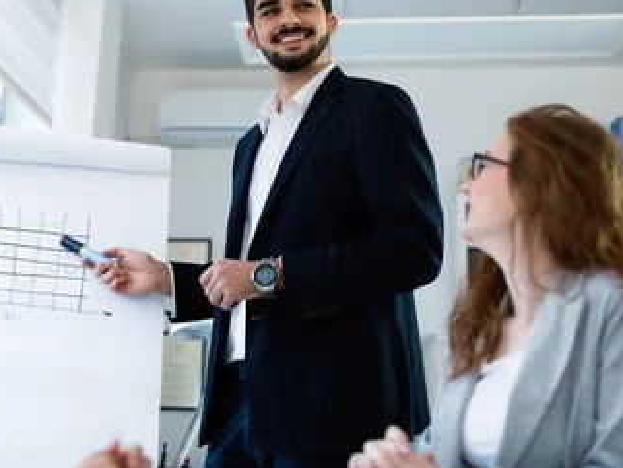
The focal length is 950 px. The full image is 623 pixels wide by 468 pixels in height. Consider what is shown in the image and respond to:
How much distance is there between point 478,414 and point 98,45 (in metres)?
2.97

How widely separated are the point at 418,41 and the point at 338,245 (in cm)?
188

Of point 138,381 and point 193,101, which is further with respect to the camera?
point 193,101

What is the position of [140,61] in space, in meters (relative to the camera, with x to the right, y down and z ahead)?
(-0.88, -0.89, 4.85)

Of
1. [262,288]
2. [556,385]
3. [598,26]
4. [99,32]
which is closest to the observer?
[556,385]

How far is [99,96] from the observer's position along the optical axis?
3890mm

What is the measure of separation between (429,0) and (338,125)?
8.66 feet

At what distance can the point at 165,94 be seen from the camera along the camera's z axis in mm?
4745

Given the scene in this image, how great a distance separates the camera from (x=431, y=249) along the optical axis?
5.27 feet

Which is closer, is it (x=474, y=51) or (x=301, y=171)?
(x=301, y=171)

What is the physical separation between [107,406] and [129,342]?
0.12 metres

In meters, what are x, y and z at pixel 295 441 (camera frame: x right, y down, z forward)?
(-0.03, 0.33, 1.54)

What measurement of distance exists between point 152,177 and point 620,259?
3.23ft

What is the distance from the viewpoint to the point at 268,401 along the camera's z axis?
1.57 meters

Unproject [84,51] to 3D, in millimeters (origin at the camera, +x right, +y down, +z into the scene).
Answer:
(-935, -751, 3847)

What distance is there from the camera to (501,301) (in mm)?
1426

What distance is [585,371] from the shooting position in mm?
1178

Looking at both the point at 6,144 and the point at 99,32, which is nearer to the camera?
the point at 6,144

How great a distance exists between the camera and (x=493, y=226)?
1.35 meters

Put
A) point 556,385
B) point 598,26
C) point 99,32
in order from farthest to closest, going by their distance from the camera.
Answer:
point 99,32, point 598,26, point 556,385

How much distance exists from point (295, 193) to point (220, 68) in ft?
11.1

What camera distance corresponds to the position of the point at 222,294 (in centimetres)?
153

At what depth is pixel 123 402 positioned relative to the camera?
1655 millimetres
